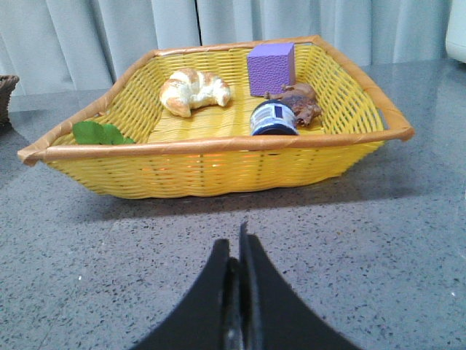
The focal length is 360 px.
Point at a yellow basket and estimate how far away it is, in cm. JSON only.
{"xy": [204, 154], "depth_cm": 26.0}
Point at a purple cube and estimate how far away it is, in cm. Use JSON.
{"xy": [271, 61], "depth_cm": 50.2}
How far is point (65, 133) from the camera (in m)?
0.322
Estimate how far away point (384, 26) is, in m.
0.698
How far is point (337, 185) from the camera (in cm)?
31.1
